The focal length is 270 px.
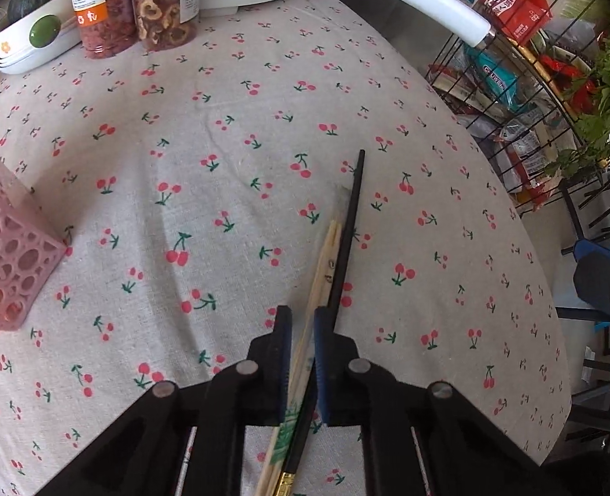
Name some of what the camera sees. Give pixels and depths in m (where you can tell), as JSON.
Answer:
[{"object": "black chopstick", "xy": [349, 230], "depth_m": 0.150}, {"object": "pink perforated holder", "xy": [2, 256]}, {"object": "table", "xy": [208, 155], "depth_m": 0.145}]

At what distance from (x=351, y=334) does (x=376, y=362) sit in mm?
22

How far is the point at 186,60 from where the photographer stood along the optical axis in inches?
6.42

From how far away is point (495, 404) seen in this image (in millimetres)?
135

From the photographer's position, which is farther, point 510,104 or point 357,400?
point 510,104

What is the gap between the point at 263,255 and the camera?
13.6cm

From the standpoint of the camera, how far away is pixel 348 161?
0.168 metres

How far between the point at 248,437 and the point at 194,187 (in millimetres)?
133

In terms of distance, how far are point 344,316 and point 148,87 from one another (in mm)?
204

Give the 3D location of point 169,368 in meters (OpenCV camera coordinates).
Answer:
(-0.064, 0.057, 0.107)

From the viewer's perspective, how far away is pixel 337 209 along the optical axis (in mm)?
155

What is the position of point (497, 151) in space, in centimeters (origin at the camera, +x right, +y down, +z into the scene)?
(28.9, -14.5, 31.1)

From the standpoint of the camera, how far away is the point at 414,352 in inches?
5.46

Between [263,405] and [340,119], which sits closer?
[263,405]

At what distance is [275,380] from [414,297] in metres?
0.105

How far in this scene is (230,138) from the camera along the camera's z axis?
0.499 feet

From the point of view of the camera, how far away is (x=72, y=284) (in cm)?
10.3

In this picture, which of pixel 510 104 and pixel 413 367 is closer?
pixel 413 367
